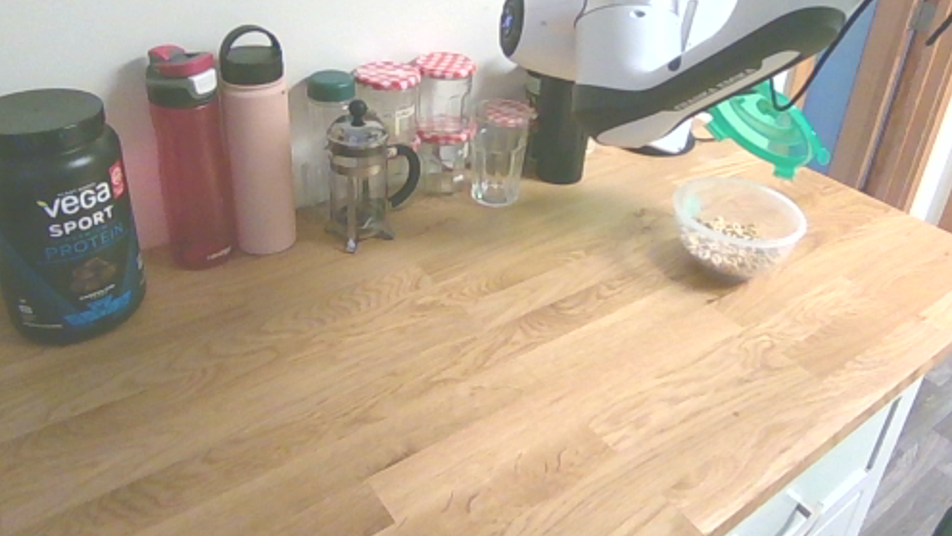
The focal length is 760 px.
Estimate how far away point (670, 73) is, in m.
0.60
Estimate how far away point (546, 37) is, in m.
0.72
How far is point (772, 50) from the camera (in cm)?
52.8
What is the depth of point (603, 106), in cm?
64.5
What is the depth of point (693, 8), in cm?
81.5
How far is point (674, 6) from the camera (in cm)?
66.8
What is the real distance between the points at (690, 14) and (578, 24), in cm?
18.6
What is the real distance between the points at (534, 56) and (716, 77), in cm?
21.1
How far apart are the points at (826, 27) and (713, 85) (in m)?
0.09
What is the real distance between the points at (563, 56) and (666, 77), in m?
0.15
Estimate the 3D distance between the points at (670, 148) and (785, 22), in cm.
35.3
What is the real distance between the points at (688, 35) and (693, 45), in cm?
1.3
